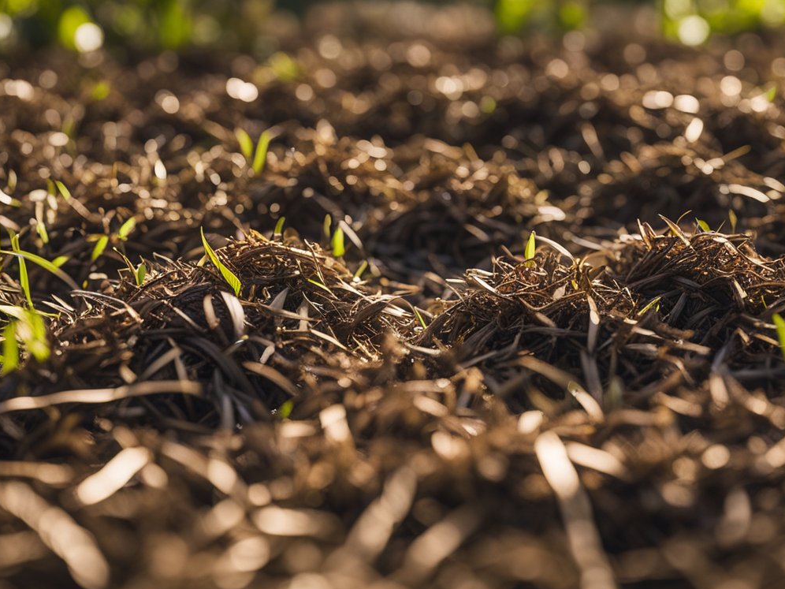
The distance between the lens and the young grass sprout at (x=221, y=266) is 474 millimetres.
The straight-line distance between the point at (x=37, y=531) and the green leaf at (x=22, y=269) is 156 millimetres.
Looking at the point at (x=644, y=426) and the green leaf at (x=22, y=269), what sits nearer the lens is the point at (x=644, y=426).
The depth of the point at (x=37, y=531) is 372 millimetres.
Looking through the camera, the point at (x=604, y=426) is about 418 millimetres away.
